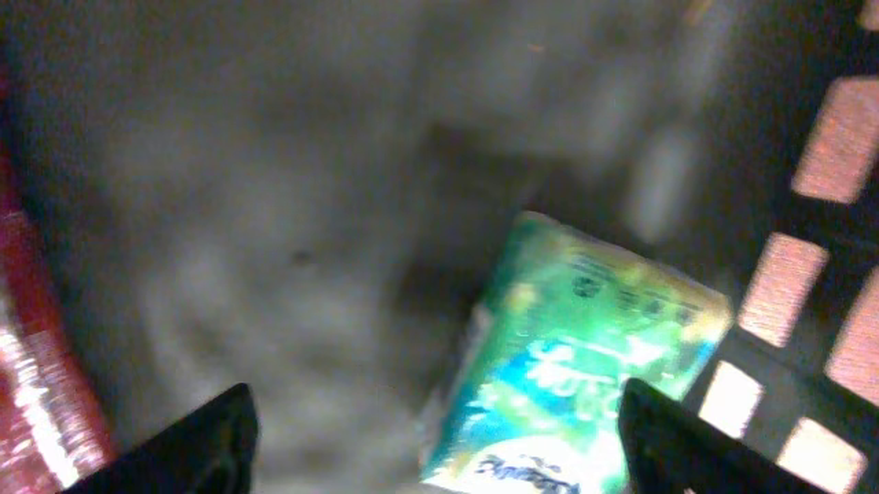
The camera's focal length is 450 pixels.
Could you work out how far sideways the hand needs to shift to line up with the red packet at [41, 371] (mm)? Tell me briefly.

Looks like 96 millimetres left.

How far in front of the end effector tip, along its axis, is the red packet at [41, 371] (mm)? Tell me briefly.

Around 12 millimetres forward.

